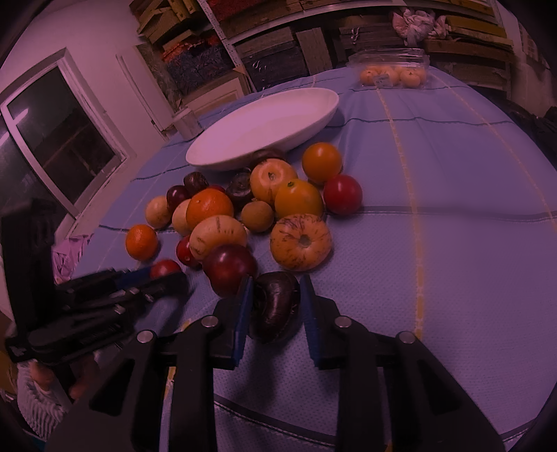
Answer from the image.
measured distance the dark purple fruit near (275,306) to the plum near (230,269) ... 3.9 cm.
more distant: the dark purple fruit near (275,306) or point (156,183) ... Point (156,183).
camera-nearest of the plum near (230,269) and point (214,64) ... The plum near (230,269).
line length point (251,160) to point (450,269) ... 19.9 cm.
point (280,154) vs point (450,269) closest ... Point (450,269).
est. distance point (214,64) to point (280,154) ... 154.9 cm.
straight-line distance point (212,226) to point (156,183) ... 35.1 cm.
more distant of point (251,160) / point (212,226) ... Point (251,160).
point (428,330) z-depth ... 8.8 cm.
